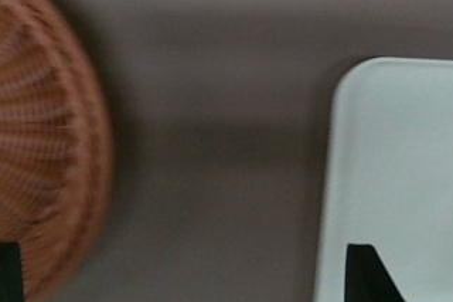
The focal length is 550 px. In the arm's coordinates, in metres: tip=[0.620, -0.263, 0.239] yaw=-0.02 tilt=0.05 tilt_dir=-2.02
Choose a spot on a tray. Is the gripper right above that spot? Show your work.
Tray: at (423, 180)
Where the gripper would land: (217, 77)
Offset right in the image ~ 0.153 m
Offset up in the image ~ -0.081 m
Image right, in the arm's axes = (cos(yaw), sin(yaw)) = (cos(-0.02), sin(-0.02)) = (1.000, -0.020)
Image up, in the arm's axes = (-sin(yaw), cos(yaw)) = (0.020, 1.000)
Move = offset right * image right + offset up * image up = 0.153 * (1.000, -0.020) + (-0.081) * (0.020, 1.000) = (0.151, -0.084) m
Goal = tip + move = (0.620, -0.263) + (0.151, -0.084) = (0.771, -0.347) m
Length of the move = sqrt(0.151**2 + (-0.084)**2) = 0.173 m
Lined up (within 0.02 m)? 0.173 >= 0.02, so no
